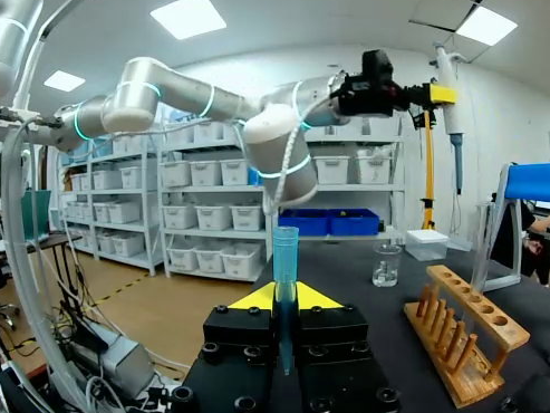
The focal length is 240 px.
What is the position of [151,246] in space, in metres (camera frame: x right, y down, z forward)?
(-1.452, 0.468, 2.464)

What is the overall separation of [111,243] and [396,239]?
3366 millimetres

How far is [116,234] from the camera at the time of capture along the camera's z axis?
2.612 m

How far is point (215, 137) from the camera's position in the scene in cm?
212.6

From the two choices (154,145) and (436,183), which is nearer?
(436,183)

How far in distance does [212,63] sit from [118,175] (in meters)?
1.893

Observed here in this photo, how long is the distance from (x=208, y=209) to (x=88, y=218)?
208.3 centimetres

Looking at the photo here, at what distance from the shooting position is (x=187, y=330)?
1398 millimetres

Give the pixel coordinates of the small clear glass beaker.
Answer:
(387, 265)

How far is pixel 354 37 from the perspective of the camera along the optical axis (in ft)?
6.647

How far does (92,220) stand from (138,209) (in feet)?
2.487

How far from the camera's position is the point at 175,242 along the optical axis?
8.124 feet

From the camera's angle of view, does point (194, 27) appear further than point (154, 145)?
No

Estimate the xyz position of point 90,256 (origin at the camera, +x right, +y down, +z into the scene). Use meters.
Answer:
(-2.747, 0.755, 2.656)

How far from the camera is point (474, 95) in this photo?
1.919 m

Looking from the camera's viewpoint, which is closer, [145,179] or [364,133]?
[364,133]

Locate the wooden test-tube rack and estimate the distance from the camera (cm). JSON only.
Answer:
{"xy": [465, 329], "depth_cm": 22.9}

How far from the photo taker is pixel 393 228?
1.988m

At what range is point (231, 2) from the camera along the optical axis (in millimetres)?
1527
